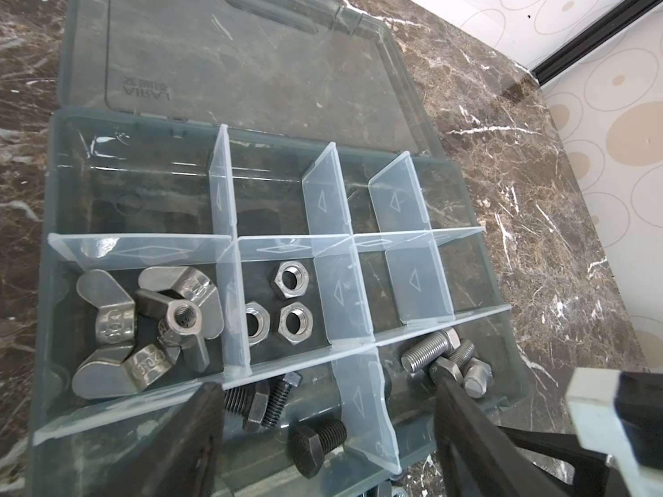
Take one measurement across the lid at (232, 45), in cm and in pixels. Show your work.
Real size ≈ 33.1 cm
Opposite edges: (66, 22), (407, 71)
Apparent size = √((407 - 66)² + (71 - 22)²) = 345 px
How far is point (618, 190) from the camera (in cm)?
55.4
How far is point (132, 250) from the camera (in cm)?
14.4
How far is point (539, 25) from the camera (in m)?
0.570
